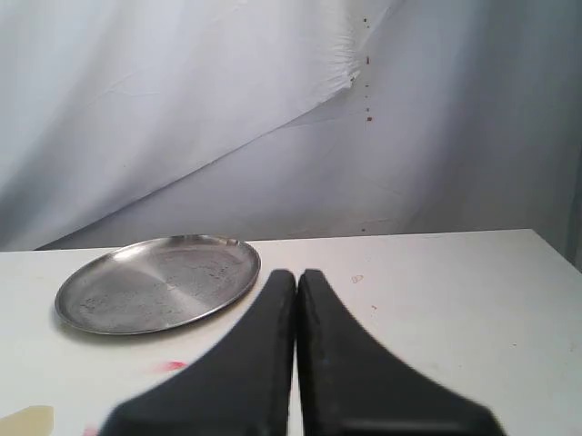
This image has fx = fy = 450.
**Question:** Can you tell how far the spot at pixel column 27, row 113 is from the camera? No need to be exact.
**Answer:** 909 mm

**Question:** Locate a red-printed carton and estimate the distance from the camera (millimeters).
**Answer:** red-printed carton not found

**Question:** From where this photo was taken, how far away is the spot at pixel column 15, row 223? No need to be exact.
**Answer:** 996 mm

